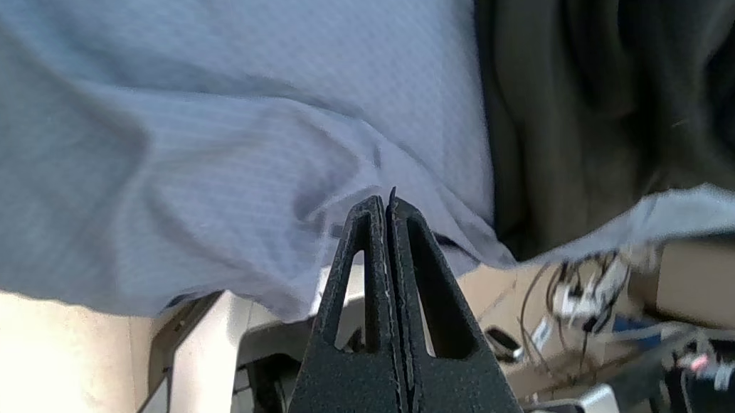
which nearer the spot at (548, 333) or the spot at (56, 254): the spot at (56, 254)
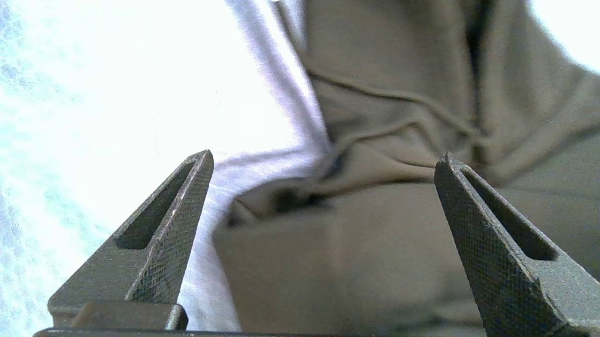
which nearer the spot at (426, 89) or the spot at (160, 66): the spot at (160, 66)
